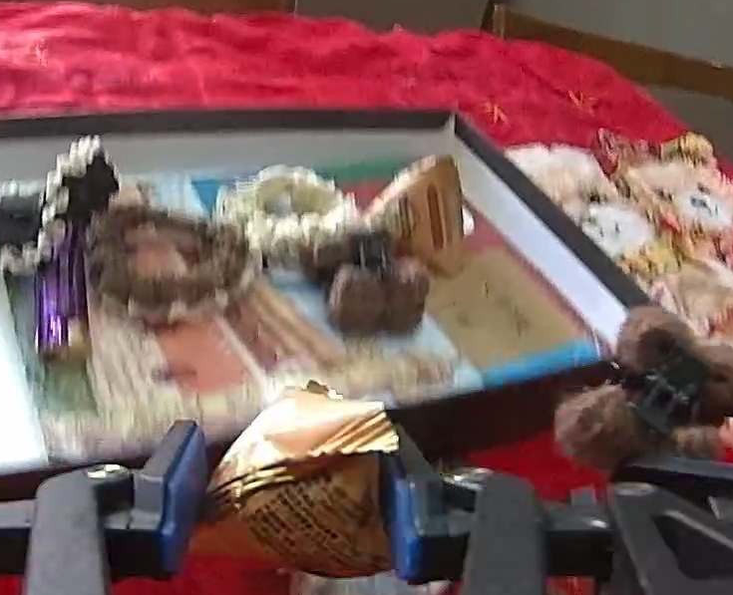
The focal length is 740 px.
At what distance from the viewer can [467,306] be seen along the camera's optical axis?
35.8 centimetres

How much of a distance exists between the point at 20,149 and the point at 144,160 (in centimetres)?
6.7

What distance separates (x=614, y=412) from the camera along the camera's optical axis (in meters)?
0.182

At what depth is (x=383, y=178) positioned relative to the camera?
43.0cm

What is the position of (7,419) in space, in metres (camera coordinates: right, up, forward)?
(-0.127, -0.045, 0.241)

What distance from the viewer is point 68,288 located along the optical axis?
281mm

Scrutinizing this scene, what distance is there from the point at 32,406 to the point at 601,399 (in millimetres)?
192

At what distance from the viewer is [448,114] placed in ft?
1.503

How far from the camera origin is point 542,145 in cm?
54.4

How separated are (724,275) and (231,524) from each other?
1.393 feet

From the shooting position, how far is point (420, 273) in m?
0.318

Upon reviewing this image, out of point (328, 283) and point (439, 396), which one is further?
point (328, 283)

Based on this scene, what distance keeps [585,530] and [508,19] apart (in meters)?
0.791

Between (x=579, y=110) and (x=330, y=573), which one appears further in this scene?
(x=579, y=110)

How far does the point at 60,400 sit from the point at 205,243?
105mm

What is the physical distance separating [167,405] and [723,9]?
1242 mm

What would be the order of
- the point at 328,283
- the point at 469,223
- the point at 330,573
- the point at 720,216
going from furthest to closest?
the point at 720,216 → the point at 469,223 → the point at 328,283 → the point at 330,573

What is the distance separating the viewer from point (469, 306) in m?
0.358

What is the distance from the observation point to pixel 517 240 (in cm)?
41.2

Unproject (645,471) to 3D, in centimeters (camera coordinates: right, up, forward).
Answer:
(7.1, -4.4, 17.5)

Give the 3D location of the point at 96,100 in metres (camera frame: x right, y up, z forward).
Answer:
(-0.173, 0.127, 0.444)

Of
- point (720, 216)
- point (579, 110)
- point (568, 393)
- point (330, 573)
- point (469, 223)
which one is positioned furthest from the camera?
point (579, 110)

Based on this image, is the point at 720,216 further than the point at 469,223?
Yes
